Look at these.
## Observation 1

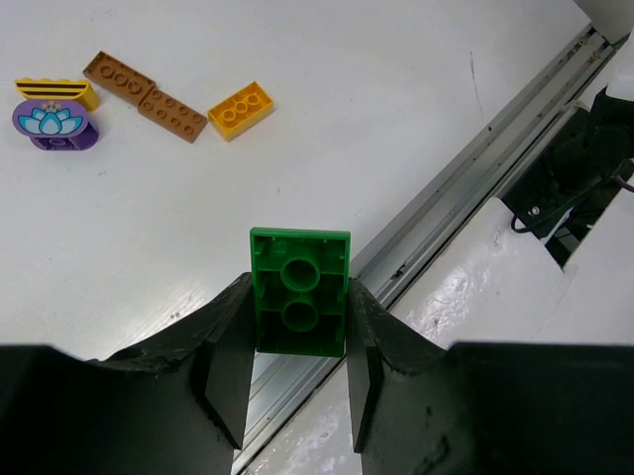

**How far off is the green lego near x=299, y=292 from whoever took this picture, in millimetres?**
129

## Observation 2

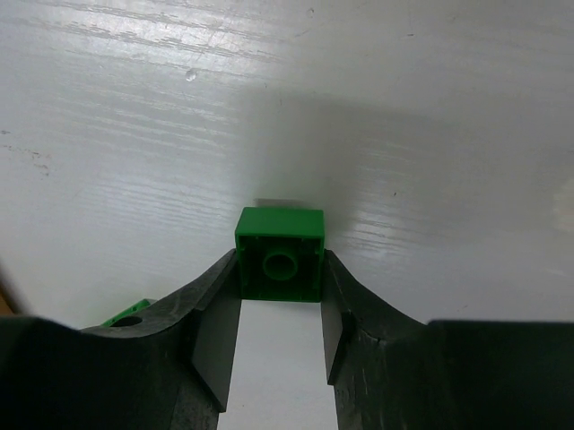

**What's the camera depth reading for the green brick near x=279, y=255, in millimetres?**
134

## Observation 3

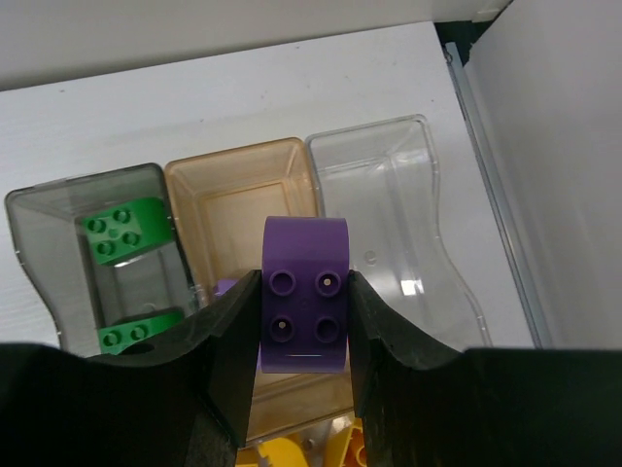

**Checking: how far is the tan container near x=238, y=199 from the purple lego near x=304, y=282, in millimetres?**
155

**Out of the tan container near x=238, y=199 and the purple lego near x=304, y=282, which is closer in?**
purple lego

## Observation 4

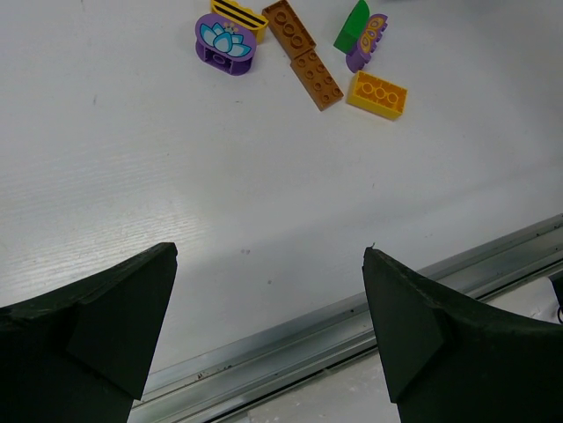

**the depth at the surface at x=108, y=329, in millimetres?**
94

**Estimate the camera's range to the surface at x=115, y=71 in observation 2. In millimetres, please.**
122

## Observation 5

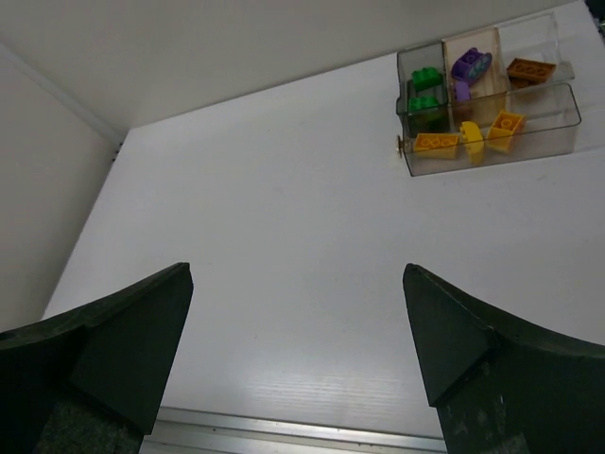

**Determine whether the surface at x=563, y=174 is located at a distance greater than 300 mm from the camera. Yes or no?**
yes

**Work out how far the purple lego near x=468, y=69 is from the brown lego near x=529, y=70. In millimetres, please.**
91

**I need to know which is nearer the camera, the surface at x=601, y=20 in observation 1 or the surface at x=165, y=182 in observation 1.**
surface at x=165, y=182 in observation 1

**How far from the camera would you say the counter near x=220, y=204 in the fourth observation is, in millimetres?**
355

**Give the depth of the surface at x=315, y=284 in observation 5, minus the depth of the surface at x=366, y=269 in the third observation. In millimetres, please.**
283

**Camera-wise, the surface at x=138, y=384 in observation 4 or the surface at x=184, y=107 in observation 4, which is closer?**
surface at x=138, y=384 in observation 4

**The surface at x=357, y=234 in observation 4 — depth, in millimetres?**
387

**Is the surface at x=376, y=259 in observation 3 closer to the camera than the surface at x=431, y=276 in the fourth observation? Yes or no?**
yes

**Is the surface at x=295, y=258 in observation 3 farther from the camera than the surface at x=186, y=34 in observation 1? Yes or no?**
no

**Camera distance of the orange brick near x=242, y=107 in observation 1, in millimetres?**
413

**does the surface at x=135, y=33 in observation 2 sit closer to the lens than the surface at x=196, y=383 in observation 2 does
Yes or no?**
no

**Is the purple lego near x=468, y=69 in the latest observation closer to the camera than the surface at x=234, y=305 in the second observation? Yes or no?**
no

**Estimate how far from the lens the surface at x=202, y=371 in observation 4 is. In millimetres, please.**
338

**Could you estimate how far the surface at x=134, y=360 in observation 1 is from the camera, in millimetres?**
66

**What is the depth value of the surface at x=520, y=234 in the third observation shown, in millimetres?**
337

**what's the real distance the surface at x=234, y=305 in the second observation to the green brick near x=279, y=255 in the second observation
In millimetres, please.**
24

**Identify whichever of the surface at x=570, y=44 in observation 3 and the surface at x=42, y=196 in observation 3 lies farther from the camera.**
surface at x=570, y=44 in observation 3

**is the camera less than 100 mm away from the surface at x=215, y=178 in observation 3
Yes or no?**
no

